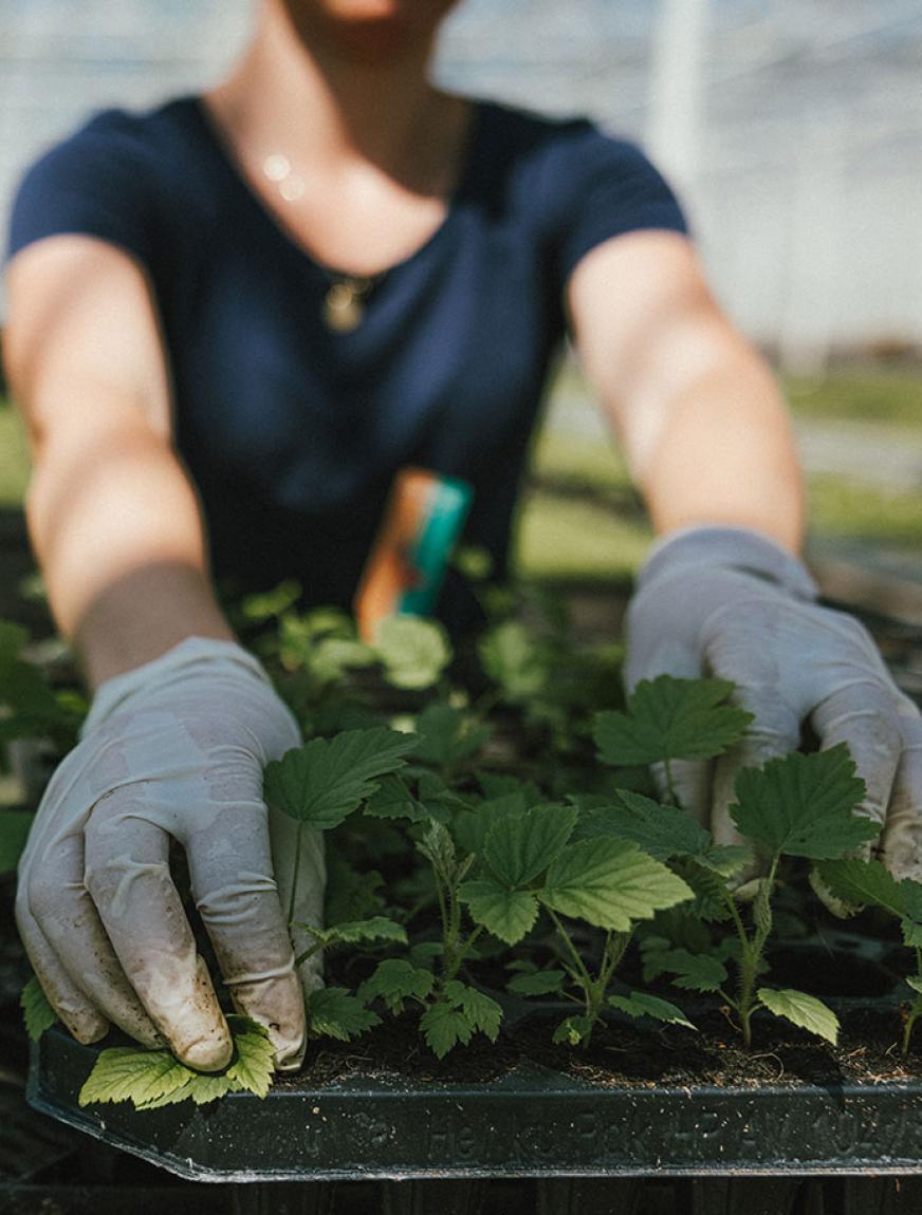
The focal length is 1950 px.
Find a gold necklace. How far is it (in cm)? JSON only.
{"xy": [339, 284], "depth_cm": 109.3}
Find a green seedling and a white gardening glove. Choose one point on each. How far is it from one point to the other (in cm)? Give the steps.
Green seedling: pixel (774, 834), depth ≈ 68.6 cm
White gardening glove: pixel (122, 864), depth ≈ 66.9 cm
Gap across the image ≈ 22.6 cm
Depth gap = 68.6 - 66.9 = 1.7 cm
Straight-line distance = sqrt(gap across the image^2 + depth gap^2) = sqrt(22.6^2 + 1.7^2) = 22.7 cm
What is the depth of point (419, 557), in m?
1.114
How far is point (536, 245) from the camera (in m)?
1.128
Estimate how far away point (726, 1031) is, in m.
0.683
